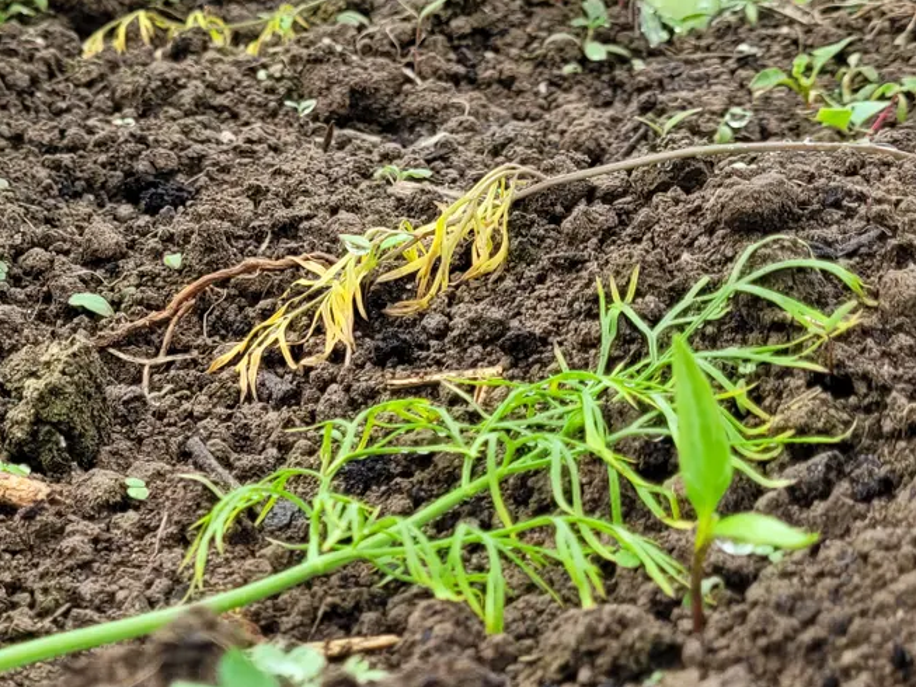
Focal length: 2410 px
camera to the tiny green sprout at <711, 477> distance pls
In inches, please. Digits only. 17.7
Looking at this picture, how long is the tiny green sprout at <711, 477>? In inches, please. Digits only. 2.2
